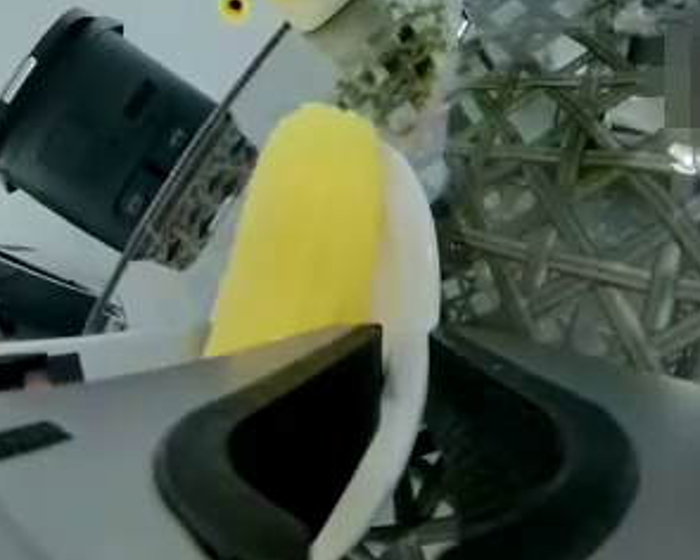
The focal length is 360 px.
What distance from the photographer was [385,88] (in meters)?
0.21

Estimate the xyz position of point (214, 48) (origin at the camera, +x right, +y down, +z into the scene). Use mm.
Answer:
(-741, -1122, 1544)

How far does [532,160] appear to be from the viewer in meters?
0.13

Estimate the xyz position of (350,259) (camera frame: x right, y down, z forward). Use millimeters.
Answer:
(0, -7, 123)

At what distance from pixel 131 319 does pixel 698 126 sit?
0.43 meters

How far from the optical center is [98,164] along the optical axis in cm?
91.2

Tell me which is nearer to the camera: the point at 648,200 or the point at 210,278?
the point at 648,200

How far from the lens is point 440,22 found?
0.634 ft

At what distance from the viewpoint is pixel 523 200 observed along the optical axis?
12.7 centimetres

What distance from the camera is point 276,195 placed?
5.14 inches

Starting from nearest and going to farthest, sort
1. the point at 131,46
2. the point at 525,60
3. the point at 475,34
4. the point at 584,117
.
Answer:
the point at 584,117, the point at 525,60, the point at 475,34, the point at 131,46

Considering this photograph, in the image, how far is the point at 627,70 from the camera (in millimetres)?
103

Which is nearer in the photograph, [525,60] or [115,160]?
[525,60]

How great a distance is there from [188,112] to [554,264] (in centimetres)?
116.8

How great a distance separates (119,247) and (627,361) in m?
1.29

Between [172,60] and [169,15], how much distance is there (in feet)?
0.74

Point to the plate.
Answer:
[404, 269]

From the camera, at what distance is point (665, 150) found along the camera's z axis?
0.09 meters
